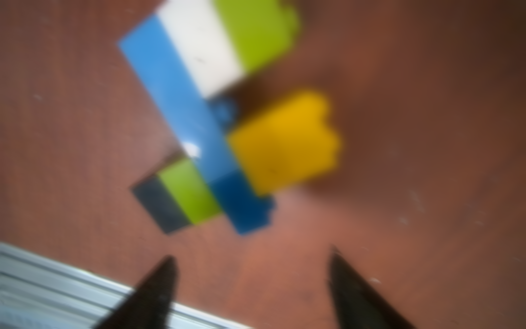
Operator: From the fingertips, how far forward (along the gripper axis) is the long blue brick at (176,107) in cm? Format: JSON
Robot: {"estimate_cm": 1.4}
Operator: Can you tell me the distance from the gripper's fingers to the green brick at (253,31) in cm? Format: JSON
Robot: {"estimate_cm": 9.8}
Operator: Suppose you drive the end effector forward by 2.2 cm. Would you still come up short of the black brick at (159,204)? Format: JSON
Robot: {"estimate": false}
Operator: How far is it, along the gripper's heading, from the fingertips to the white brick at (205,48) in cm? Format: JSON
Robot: {"estimate_cm": 1.5}
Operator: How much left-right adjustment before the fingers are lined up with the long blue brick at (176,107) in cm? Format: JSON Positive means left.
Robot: {"left_cm": 3.4}
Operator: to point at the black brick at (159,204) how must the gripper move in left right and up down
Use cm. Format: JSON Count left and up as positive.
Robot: {"left_cm": 5.0, "up_cm": 2.9}
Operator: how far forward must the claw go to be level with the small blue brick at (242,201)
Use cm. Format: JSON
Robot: {"estimate_cm": 0.7}
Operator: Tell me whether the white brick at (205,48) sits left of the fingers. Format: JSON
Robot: {"estimate": true}
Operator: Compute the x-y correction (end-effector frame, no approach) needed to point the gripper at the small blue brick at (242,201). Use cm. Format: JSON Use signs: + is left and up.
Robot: {"left_cm": 0.8, "up_cm": 3.4}
